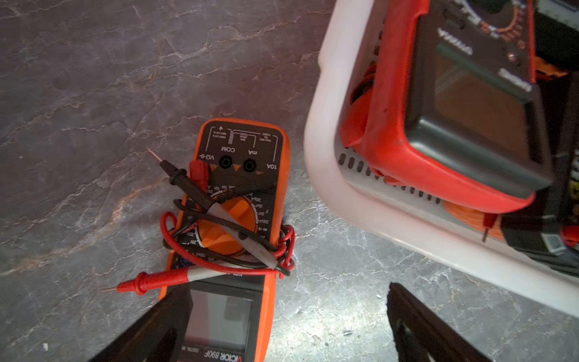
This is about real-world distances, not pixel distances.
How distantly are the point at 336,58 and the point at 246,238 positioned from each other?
110mm

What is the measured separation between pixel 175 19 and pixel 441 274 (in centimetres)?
35.2

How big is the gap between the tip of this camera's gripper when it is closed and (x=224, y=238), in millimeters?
65

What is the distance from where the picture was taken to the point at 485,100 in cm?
9.2

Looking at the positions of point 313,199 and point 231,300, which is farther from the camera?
point 313,199

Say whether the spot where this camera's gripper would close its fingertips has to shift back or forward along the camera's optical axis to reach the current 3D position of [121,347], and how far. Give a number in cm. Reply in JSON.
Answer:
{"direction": "back", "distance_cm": 3.5}

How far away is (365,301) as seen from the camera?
0.195 m

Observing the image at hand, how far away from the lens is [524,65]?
108 mm

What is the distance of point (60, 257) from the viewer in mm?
172

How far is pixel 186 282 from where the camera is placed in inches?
5.52

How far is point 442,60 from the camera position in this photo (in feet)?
0.292

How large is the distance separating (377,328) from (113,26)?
1.193 feet

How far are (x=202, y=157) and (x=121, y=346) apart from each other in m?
0.114

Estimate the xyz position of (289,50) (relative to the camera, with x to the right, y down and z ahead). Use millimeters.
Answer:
(2, -120, 203)

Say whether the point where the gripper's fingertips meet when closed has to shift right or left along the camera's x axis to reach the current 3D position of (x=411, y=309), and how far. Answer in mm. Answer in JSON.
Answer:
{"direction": "right", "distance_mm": 48}

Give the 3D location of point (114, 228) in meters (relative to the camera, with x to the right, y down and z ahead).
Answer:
(-0.151, 0.040, 0.178)

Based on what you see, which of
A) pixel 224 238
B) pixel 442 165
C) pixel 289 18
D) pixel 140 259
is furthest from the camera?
pixel 289 18

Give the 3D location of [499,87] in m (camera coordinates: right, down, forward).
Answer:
(0.103, -0.042, 0.098)

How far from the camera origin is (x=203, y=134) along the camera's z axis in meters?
0.160

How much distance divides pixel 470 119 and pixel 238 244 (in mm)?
143

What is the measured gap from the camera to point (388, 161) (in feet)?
0.300

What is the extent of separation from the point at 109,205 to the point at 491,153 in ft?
0.858

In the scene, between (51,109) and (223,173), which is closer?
(223,173)

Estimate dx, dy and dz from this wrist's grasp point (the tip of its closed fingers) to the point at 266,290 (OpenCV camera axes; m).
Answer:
(-0.015, 0.024, 0.050)

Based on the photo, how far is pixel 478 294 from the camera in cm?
20.8

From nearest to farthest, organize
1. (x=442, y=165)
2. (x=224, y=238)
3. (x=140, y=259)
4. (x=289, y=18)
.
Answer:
(x=442, y=165) < (x=224, y=238) < (x=140, y=259) < (x=289, y=18)
